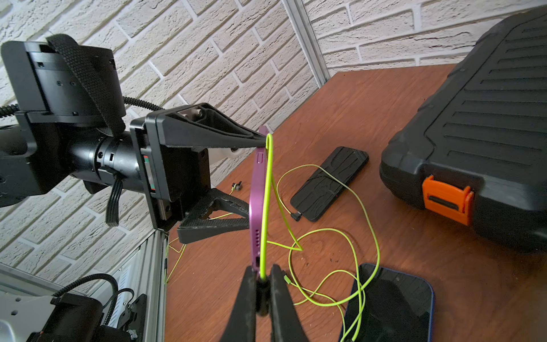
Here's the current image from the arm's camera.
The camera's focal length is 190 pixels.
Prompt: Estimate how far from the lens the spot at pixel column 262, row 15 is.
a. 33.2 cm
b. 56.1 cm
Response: b. 56.1 cm

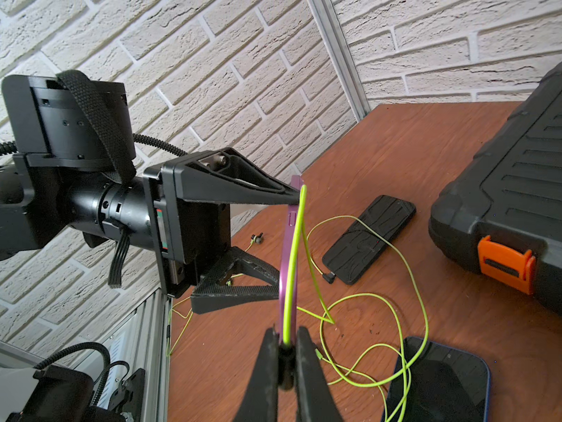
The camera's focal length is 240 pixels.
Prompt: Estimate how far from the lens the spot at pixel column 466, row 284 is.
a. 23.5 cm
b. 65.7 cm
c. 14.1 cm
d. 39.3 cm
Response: a. 23.5 cm

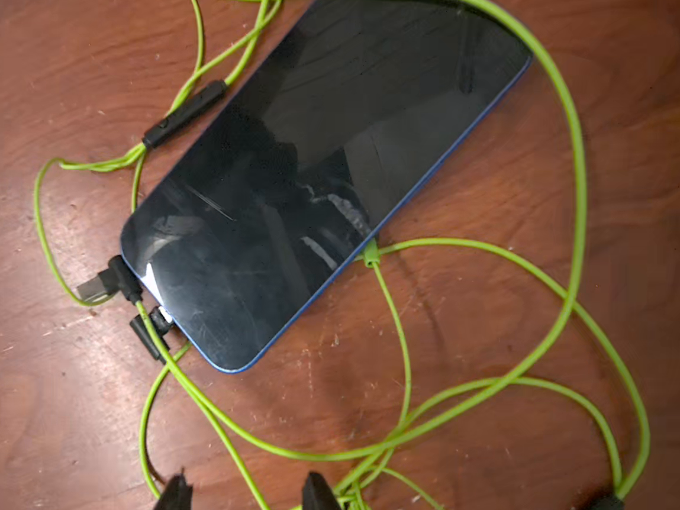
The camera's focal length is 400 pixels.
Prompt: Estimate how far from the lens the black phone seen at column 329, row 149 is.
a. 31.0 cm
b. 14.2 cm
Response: b. 14.2 cm

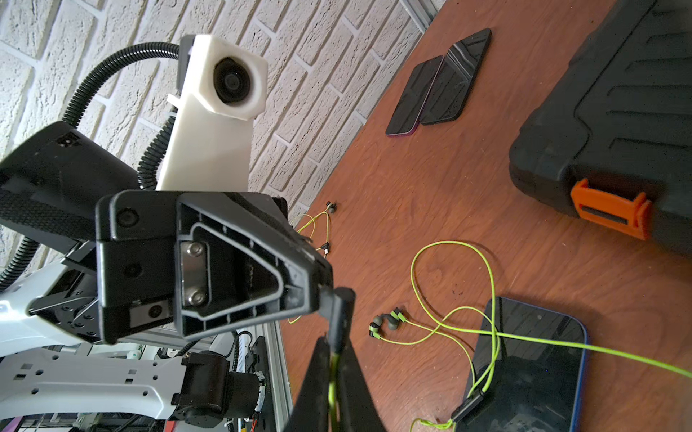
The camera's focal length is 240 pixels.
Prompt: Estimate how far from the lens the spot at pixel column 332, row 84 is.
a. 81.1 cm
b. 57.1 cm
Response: b. 57.1 cm

